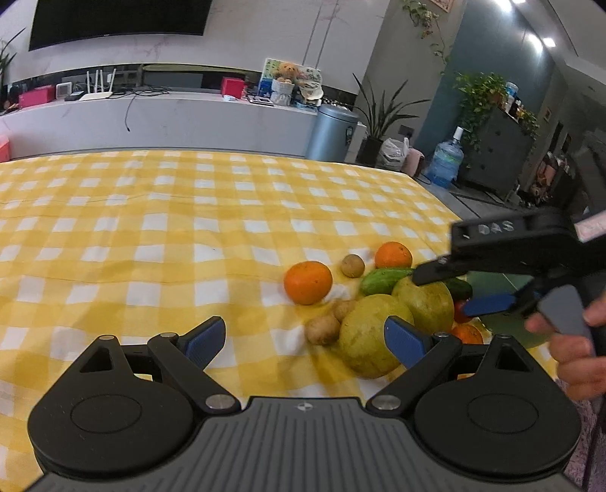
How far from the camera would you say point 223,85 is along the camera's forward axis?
1538 millimetres

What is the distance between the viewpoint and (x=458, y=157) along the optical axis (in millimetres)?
2132

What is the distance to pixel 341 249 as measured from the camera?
1.198ft

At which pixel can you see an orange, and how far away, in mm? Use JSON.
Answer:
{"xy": [308, 282], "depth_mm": 251}

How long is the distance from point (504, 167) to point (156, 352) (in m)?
3.53

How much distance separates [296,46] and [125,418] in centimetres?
203.9

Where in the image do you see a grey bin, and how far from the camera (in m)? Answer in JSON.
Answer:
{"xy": [331, 133], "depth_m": 1.566}

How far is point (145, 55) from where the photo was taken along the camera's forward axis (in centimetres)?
124.4

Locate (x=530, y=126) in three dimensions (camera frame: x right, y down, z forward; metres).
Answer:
(2.714, -1.498, 2.324)

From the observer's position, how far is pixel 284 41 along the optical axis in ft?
4.85

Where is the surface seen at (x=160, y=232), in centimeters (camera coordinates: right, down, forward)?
(-17.0, -2.3, 30.4)

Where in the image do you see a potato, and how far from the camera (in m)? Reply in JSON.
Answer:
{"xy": [323, 330], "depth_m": 0.218}

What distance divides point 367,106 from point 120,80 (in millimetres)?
1793

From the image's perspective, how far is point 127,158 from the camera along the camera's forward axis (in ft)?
1.40

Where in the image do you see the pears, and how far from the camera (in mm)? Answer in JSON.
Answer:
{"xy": [428, 303], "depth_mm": 222}

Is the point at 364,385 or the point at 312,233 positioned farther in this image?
the point at 312,233

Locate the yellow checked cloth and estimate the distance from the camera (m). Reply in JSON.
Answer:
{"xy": [159, 235], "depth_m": 0.301}

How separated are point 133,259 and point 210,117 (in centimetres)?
147.9

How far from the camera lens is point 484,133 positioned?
7.055 ft

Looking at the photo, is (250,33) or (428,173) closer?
(250,33)

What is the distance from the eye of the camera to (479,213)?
2102 mm

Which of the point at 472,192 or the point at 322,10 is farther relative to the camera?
the point at 472,192
